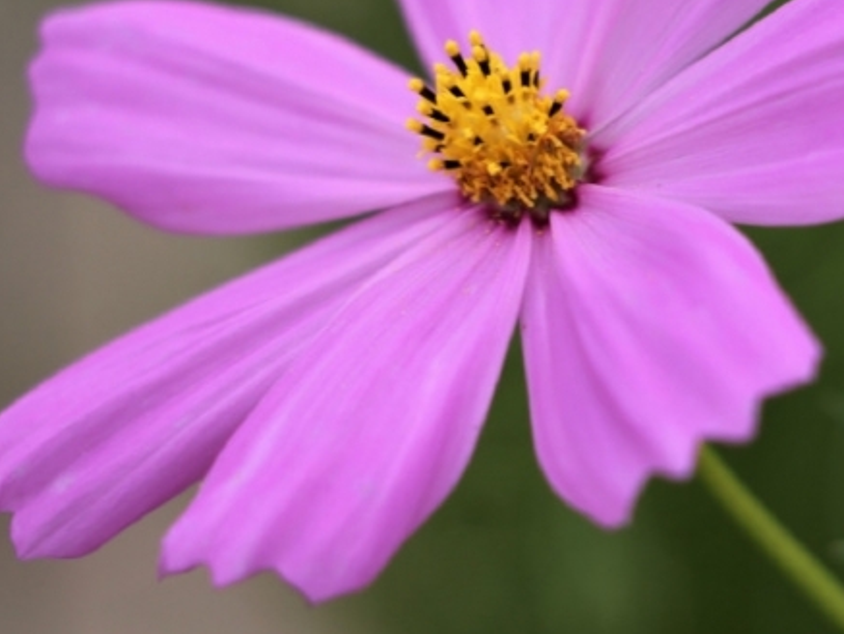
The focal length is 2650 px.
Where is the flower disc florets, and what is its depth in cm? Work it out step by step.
Pixel: (499, 132)
Endpoints: (437, 64), (568, 203)
Size in pixels = √((568 - 437)² + (203 - 64)²) = 191 px
True size ≈ 1.2 cm
Depth = focal length × true size / size in pixels = 2650 × 1.2 / 191 = 16.6 cm
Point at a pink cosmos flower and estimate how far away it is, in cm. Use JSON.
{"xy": [534, 161], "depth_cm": 16.6}
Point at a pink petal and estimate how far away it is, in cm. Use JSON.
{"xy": [165, 395], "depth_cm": 15.5}
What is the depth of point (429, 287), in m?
0.156
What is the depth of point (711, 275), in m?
0.140
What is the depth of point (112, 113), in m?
0.174
